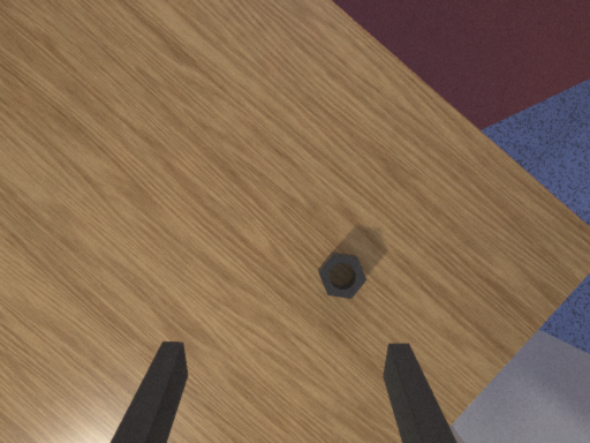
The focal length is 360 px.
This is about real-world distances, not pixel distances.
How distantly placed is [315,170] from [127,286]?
7.12 inches

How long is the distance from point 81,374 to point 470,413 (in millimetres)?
800

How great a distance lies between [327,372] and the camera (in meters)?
0.292

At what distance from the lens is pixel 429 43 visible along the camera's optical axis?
833 mm

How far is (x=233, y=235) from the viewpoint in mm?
291

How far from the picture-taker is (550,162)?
3.795ft

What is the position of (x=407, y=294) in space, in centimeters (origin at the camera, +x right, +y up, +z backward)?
(9.1, -5.9, -28.9)

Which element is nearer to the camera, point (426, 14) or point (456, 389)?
point (456, 389)

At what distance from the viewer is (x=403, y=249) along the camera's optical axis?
11.36 inches

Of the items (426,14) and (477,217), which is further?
(426,14)

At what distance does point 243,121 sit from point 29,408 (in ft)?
0.973

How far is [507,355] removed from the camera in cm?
28.8

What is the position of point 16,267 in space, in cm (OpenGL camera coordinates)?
(-23.0, -3.8, -29.5)

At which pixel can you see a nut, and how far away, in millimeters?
(352, 284), 277 millimeters

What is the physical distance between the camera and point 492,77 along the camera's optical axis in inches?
30.52

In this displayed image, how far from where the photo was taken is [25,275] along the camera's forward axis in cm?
29.5
